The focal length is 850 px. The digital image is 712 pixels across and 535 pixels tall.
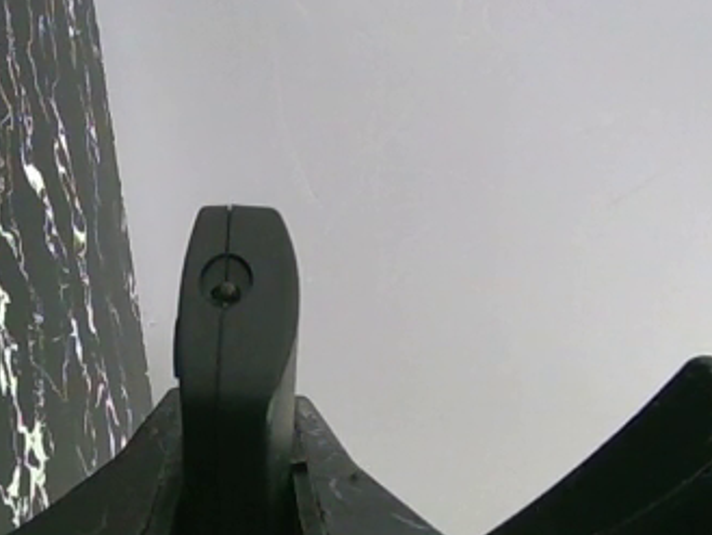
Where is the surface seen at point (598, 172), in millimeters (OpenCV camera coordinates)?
(196, -77, 725)

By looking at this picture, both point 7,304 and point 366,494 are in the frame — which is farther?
point 7,304

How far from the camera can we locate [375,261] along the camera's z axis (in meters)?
0.74

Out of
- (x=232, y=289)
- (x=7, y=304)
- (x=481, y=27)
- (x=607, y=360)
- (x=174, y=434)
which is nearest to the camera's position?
(x=232, y=289)

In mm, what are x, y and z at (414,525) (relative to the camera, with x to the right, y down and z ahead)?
(6, 27, 89)

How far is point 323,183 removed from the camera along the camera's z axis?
0.72 meters

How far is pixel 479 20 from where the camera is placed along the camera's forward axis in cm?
69.8

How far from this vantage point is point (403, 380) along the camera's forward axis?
75.9cm

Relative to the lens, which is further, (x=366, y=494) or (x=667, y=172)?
(x=667, y=172)

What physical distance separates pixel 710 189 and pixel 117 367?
0.50 meters

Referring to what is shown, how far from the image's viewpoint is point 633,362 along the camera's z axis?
0.76m

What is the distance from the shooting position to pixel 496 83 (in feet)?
2.32

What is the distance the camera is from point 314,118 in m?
0.71

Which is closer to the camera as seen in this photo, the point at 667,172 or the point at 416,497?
the point at 667,172

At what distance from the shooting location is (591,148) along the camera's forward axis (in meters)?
0.72

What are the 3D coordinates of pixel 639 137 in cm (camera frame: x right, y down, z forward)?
(22.7, -10.4, 72.0)

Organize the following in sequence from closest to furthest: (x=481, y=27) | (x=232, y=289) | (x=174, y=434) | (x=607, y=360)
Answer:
(x=232, y=289), (x=174, y=434), (x=481, y=27), (x=607, y=360)

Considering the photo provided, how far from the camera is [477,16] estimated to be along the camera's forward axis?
27.46 inches

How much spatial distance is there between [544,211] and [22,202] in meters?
0.44

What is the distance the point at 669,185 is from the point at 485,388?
8.91 inches

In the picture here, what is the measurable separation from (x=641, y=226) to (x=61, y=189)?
0.47 meters

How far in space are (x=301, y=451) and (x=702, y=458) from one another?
0.09 meters

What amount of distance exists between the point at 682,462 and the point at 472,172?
56.9cm
